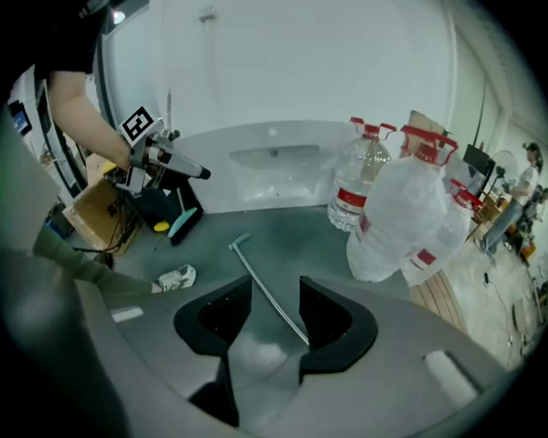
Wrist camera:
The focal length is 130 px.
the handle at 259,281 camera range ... 0.491 m
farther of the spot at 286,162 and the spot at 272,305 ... the spot at 286,162
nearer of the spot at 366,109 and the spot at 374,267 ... the spot at 374,267
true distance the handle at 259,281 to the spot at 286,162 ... 0.564 m
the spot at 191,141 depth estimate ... 0.509 m
